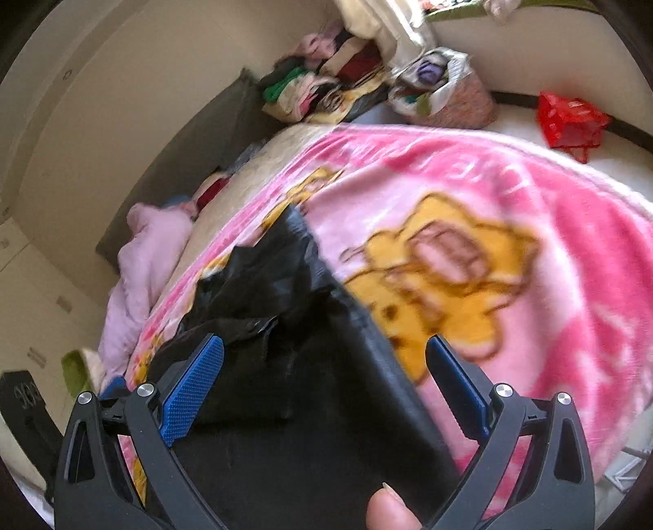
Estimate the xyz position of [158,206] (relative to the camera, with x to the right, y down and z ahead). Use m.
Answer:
(-1.412, -0.523, 1.745)

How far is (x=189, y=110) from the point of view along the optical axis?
1608mm

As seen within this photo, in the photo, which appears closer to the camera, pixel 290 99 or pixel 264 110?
pixel 290 99

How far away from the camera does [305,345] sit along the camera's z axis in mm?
240

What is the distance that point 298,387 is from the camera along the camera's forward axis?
20.9cm

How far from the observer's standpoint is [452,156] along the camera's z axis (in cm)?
28.0

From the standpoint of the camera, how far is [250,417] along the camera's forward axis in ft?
0.707

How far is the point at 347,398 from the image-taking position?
17.1 centimetres

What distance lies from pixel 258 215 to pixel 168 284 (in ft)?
2.190

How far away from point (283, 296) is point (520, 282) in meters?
0.240

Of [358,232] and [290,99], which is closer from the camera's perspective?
[358,232]

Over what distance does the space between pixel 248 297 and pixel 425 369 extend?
22.9cm

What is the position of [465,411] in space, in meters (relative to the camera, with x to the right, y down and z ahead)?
(0.049, 0.050, 0.067)

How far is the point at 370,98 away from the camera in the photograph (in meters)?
1.291

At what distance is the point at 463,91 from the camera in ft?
2.908

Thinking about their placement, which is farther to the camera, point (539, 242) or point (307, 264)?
point (307, 264)

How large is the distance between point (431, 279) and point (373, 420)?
12.6 cm

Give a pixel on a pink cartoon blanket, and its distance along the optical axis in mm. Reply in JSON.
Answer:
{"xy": [509, 212], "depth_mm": 182}
